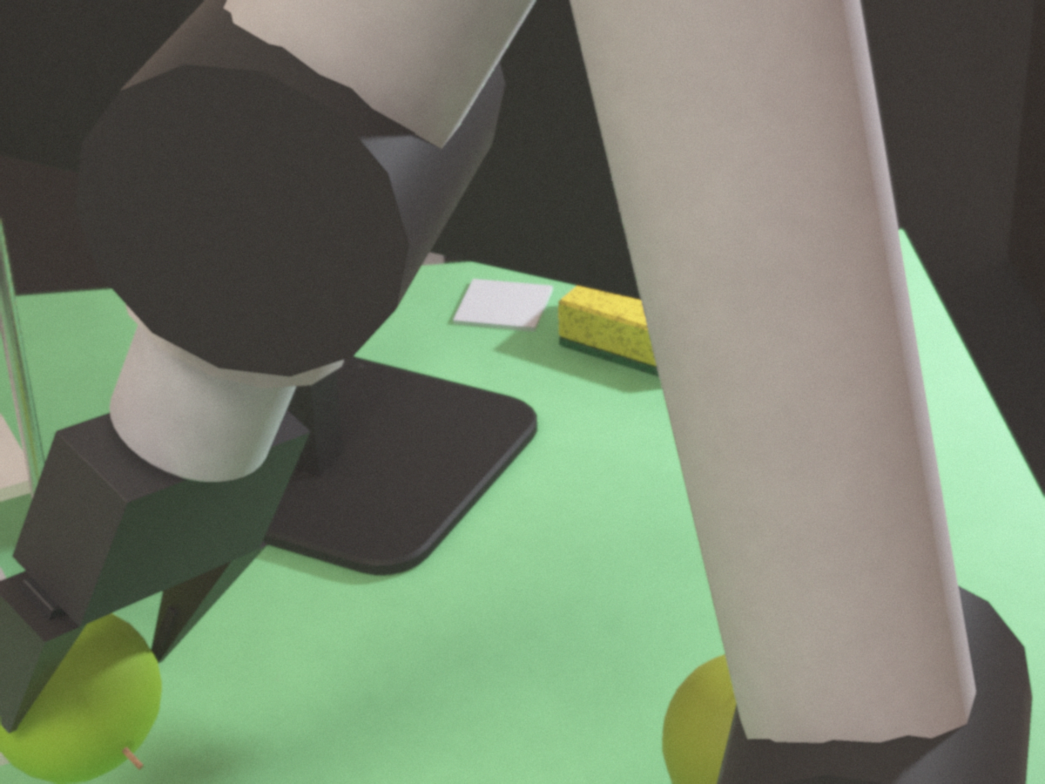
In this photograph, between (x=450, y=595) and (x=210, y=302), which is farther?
(x=450, y=595)

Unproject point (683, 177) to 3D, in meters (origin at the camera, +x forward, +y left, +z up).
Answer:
(0.618, -0.046, 0.061)

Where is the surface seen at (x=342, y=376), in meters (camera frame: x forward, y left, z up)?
(1.240, 0.103, 0.009)

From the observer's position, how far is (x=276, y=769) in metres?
0.979

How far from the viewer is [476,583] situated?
1090 mm

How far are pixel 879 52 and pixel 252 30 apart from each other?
333.4 cm

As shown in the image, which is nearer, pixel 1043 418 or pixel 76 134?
pixel 76 134

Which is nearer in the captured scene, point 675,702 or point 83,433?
point 83,433

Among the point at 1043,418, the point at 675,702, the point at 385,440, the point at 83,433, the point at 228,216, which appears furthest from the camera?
the point at 1043,418

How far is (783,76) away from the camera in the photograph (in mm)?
600

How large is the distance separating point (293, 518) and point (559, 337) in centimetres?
23.0

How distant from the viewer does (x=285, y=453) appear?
795mm

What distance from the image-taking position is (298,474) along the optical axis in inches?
45.62

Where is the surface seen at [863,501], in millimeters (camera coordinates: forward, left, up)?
(670, -106, -34)

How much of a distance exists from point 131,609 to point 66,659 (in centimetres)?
26.0

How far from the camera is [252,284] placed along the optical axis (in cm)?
66.5

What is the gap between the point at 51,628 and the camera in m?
0.766

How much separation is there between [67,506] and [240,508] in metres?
0.072

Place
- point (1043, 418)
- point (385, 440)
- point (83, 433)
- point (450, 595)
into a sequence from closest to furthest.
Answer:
1. point (83, 433)
2. point (450, 595)
3. point (385, 440)
4. point (1043, 418)

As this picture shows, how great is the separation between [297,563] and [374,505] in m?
0.053

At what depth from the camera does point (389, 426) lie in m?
1.195

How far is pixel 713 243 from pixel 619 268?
1.325ft

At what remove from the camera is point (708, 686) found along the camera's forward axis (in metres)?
0.914
